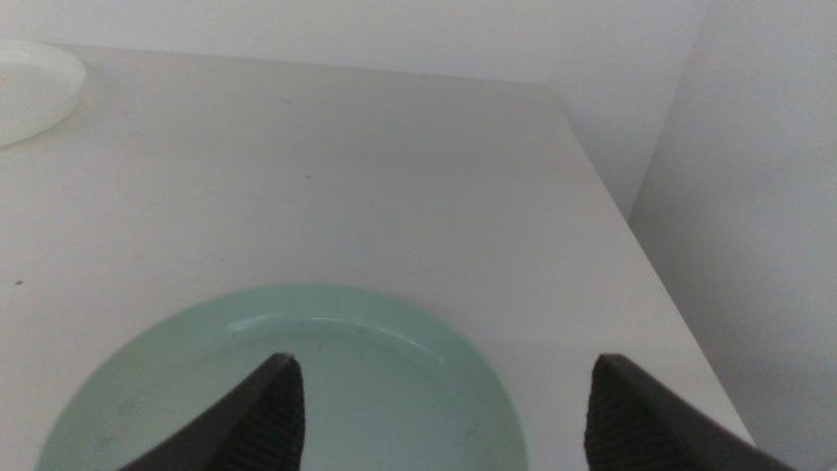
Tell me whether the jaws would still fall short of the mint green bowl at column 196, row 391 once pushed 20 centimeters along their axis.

no

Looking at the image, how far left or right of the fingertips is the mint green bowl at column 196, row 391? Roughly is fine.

10 centimeters left

